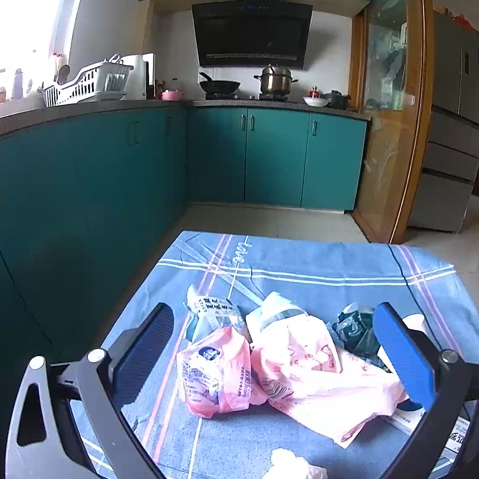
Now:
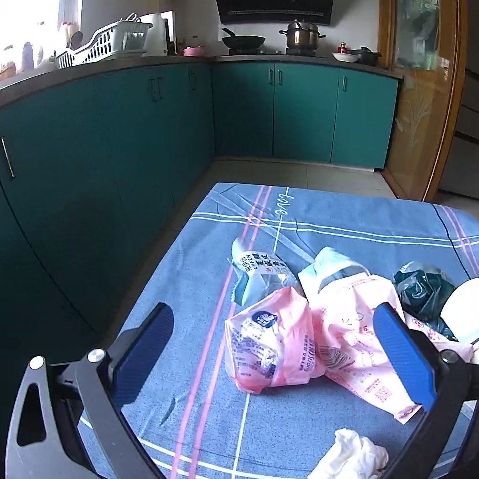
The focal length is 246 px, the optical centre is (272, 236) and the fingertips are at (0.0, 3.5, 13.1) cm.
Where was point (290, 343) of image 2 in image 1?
[229, 373]
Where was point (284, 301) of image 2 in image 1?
[227, 338]
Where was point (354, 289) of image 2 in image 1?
[288, 328]
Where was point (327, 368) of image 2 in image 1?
[269, 397]
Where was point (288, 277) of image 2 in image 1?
[238, 319]
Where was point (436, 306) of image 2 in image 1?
[373, 342]
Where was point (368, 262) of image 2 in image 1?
[316, 304]
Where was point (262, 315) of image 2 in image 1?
[207, 350]
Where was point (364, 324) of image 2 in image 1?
[295, 359]
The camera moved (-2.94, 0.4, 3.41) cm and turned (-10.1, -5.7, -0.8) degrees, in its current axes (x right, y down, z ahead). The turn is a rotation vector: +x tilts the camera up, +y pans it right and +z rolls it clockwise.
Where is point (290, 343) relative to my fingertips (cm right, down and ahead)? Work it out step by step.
Match in image 1: (229, 373)
Lens distortion: too large to triangulate
Estimated depth ≈ 15.1 cm
Right of the camera ≈ 1.2 cm
Down from the camera ≈ 7.1 cm
From the fingertips = (right, down, depth) - fingertips = (1.2, 7.1, 15.1) - (0.0, 3.5, 13.1) = (1.2, 3.6, 2.0) cm
Between the fingers? no
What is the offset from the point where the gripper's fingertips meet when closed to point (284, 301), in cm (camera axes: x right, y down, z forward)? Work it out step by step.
Match in image 1: (227, 338)
Lens distortion: too large to triangulate
Estimated depth ≈ 17.4 cm
Right of the camera = (x - centre x) × depth / focal length = (284 - 272) × 17.4 / 246 = 0.8 cm
Down from the camera = (y - centre y) × depth / focal length = (301 - 236) × 17.4 / 246 = 4.6 cm
From the fingertips = (right, down, depth) - fingertips = (0.8, 4.6, 17.4) - (0.0, 3.5, 13.1) = (0.8, 1.1, 4.3) cm
Between the fingers? no
